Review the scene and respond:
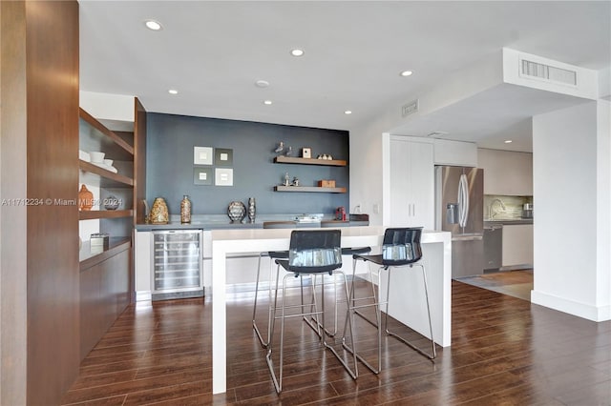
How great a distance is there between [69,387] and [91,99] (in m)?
3.04

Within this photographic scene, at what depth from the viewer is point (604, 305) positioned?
9.82 ft

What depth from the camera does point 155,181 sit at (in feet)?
14.0

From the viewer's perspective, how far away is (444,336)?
93.8 inches

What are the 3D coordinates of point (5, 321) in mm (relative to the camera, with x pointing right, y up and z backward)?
(-1392, -551, -1340)

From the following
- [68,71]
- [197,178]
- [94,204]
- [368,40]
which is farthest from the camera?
[197,178]

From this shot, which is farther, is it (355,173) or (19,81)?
(355,173)

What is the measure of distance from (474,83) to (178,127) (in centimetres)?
389

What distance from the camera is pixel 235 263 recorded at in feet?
12.9

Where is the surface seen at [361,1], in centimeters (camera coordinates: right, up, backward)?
(37, 135, -194)

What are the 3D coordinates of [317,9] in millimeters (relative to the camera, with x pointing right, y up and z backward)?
(83, 1355, -2016)

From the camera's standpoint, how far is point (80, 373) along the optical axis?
6.63 feet

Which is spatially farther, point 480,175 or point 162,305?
point 480,175

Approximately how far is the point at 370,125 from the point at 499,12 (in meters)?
2.53

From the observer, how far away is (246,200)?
15.4 feet

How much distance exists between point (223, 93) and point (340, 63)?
1.53 m

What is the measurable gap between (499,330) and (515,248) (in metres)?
3.32

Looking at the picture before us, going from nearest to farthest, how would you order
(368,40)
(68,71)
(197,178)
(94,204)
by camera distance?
(68,71)
(368,40)
(94,204)
(197,178)

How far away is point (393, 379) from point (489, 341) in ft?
3.66

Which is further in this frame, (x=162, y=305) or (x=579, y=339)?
(x=162, y=305)

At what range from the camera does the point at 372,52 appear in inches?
102

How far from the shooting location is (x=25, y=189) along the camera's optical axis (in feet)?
4.58

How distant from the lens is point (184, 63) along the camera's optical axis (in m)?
2.77
